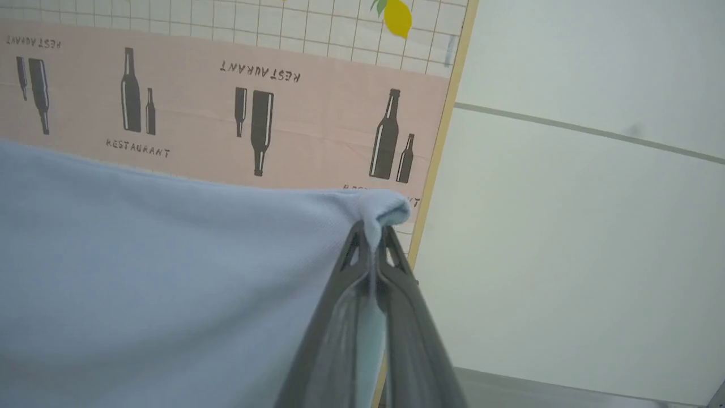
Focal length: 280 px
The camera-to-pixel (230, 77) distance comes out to 56.4 cm.
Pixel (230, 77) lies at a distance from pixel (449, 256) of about 70.6 cm.
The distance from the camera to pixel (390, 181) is 60.8 cm.
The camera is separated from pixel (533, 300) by 83.7 cm.
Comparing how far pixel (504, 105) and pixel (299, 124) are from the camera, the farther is pixel (504, 105).
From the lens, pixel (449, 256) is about 80.7 cm away.
